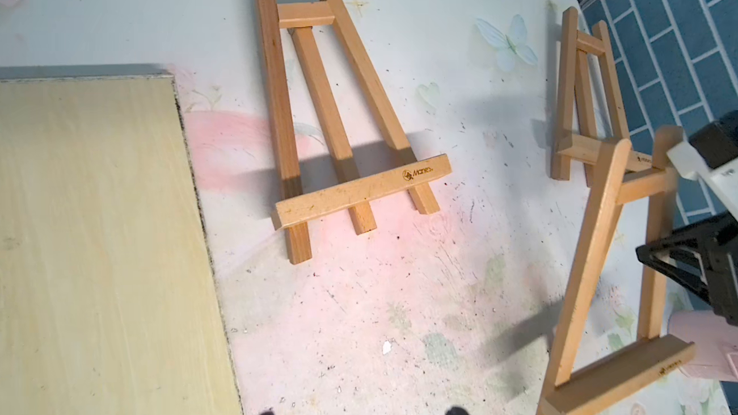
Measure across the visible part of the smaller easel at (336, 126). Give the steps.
Physical span ≈ 23.2 cm
Edge pixels: (291, 3), (374, 227)
Span in pixels = √((374 − 291)² + (227 − 3)²) = 239 px
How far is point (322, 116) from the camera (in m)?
0.40
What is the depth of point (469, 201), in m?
0.47
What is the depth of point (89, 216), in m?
0.29
